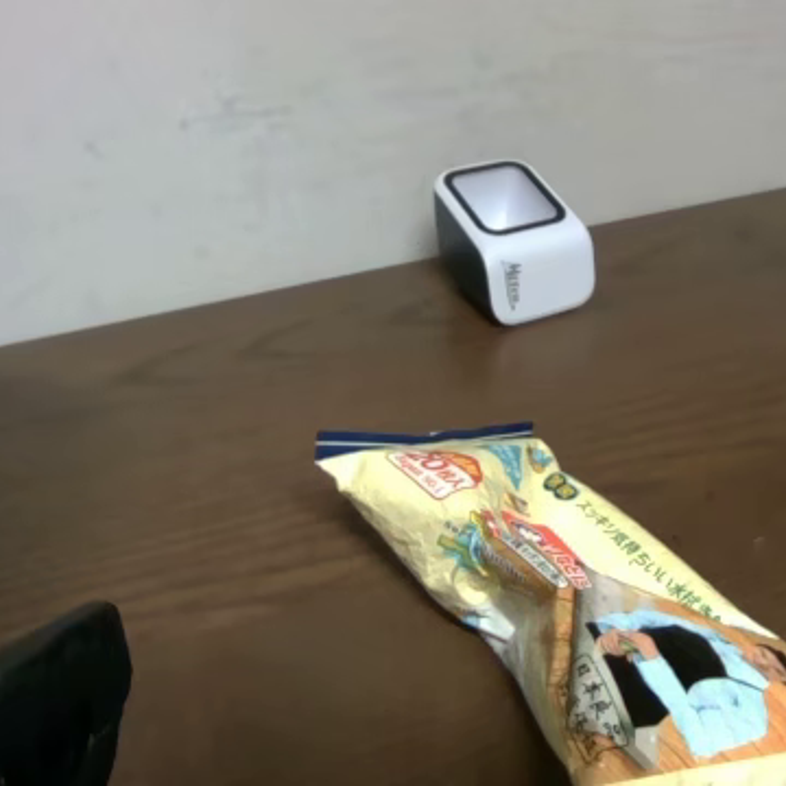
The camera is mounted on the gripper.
Euclidean distance, fingertips → the packet at column 656, row 675? Round it.

5 inches

